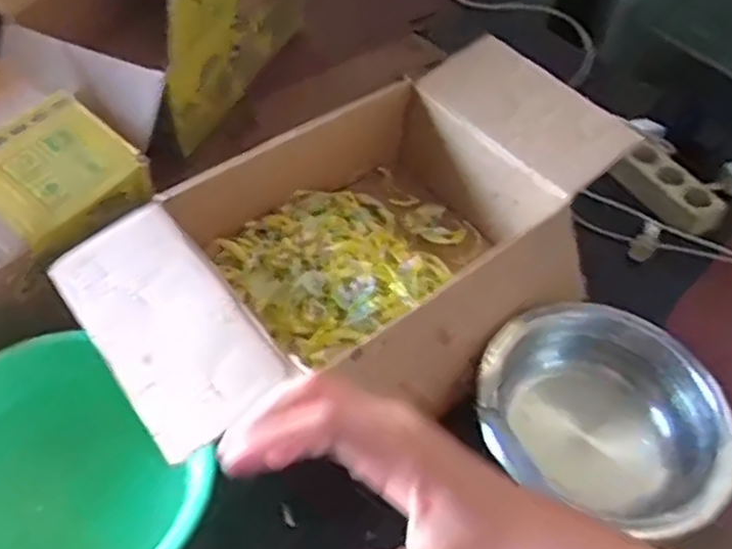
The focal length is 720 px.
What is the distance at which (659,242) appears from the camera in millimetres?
875

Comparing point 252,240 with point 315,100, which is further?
point 315,100

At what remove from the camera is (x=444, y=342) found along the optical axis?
65.3 centimetres

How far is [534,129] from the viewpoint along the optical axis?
80.2 centimetres

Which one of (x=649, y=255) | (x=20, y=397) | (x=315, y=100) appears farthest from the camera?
(x=315, y=100)

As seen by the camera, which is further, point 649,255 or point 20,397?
point 649,255

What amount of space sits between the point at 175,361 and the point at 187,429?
60 millimetres

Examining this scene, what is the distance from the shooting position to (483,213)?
2.798 ft

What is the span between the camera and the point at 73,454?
63.1 centimetres

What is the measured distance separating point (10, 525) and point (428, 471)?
467mm

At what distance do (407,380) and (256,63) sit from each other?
525mm

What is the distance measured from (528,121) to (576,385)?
29.4 centimetres

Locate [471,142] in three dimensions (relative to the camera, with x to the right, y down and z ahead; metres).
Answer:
(0.116, -0.147, 0.799)

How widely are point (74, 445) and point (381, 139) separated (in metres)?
0.473

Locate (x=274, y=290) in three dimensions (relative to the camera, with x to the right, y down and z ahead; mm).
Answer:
(-96, 16, 758)

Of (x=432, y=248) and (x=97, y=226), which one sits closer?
(x=97, y=226)

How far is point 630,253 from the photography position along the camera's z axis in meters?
0.884

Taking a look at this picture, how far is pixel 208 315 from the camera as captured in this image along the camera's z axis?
0.613m

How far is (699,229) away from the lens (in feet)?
2.890

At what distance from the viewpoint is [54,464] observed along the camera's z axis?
0.625 m

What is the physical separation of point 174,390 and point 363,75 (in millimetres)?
736

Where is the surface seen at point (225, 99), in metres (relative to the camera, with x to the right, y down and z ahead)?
(-0.182, -0.226, 0.921)

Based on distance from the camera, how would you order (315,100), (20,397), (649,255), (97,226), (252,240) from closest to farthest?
1. (20,397)
2. (97,226)
3. (252,240)
4. (649,255)
5. (315,100)
